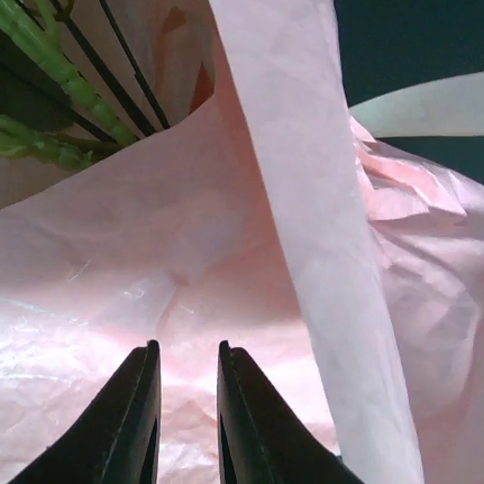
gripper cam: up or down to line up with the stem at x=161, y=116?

up

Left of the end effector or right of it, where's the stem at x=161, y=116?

left

